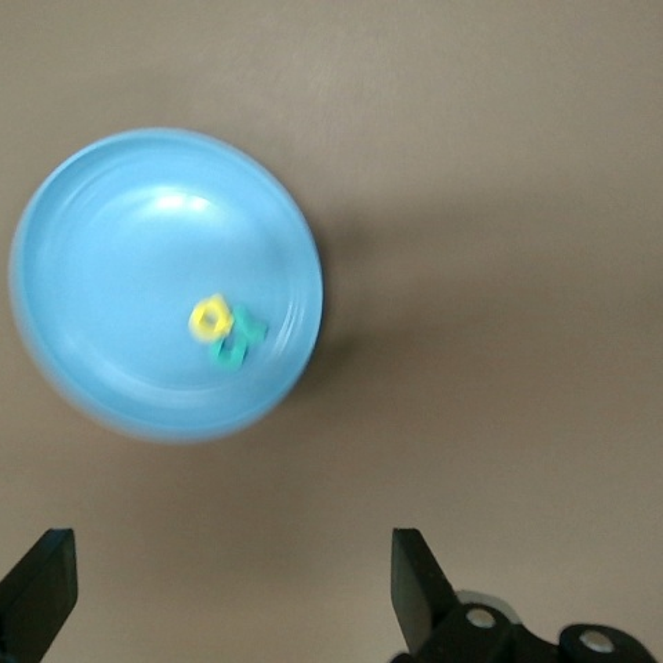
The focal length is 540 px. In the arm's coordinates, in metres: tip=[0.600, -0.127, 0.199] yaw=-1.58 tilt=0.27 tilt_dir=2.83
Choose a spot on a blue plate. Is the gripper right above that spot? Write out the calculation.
Blue plate: pixel (156, 221)
Spot straight below the gripper: (277, 328)
Offset right in the image ≈ -0.076 m
Offset up in the image ≈ 0.069 m
Image right, in the arm's axes = (cos(yaw), sin(yaw)) = (cos(-1.58), sin(-1.58)) = (-0.009, -1.000)
Image up, in the arm's axes = (-sin(yaw), cos(yaw)) = (1.000, -0.009)
Move = offset right × image right + offset up × image up = -0.076 × (-0.009, -1.000) + 0.069 × (1.000, -0.009) = (0.070, 0.075) m
Goal = tip + move = (0.600, -0.127) + (0.070, 0.075) = (0.670, -0.052) m
Distance to move = √(0.070² + 0.075²) = 0.103 m
Lined up (within 0.02 m)? 0.103 ≥ 0.02, so no
